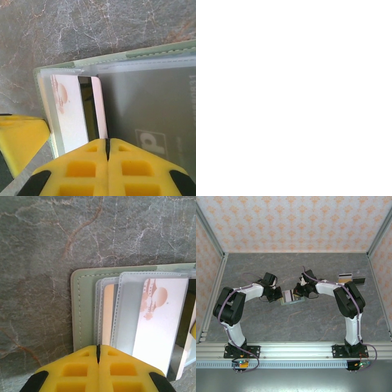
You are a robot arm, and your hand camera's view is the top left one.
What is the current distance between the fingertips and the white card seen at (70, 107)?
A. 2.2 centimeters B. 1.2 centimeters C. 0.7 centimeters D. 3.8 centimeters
D

